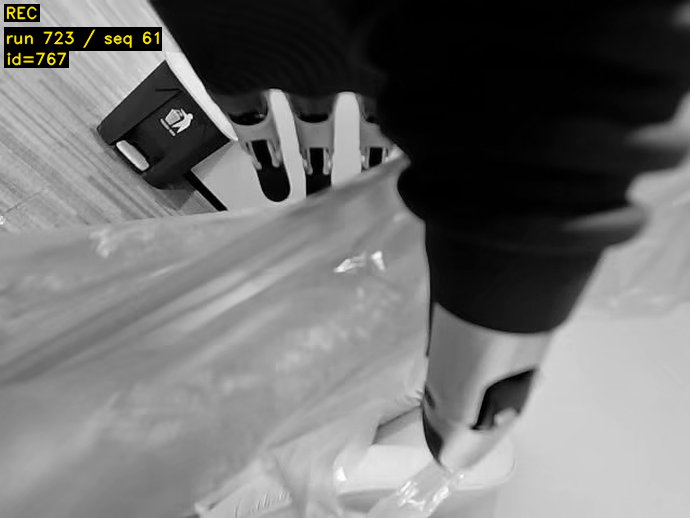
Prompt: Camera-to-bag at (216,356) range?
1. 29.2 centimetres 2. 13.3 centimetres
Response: 2.

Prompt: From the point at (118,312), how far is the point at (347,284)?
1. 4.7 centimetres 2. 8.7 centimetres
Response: 2.

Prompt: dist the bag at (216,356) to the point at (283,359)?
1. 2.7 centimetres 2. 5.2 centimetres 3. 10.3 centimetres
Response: 1.

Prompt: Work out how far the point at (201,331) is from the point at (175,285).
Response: 2.1 centimetres.

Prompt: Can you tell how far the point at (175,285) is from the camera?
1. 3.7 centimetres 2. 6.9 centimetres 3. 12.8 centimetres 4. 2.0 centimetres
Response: 3.

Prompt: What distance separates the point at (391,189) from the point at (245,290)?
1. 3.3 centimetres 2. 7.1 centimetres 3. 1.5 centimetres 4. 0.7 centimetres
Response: 2.

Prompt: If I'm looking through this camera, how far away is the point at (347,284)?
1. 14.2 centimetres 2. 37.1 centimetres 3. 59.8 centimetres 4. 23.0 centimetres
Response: 1.

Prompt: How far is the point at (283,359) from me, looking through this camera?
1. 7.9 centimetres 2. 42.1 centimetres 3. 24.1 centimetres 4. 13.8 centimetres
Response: 4.

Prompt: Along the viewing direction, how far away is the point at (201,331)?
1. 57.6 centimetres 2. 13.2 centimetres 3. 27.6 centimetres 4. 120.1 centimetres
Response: 2.

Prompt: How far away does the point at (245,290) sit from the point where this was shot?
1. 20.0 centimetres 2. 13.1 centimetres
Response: 2.

